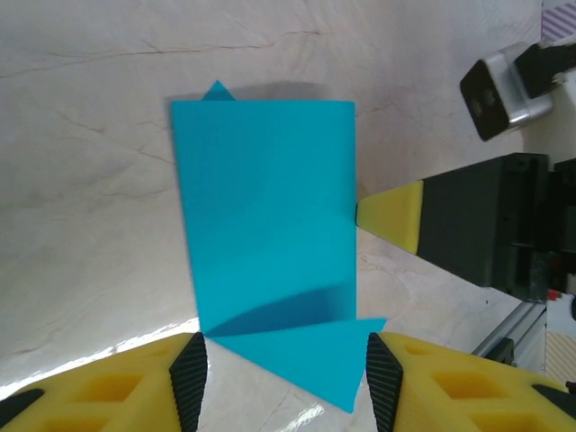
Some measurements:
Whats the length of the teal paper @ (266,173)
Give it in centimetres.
15.1 centimetres
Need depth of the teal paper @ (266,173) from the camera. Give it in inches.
6.7 inches
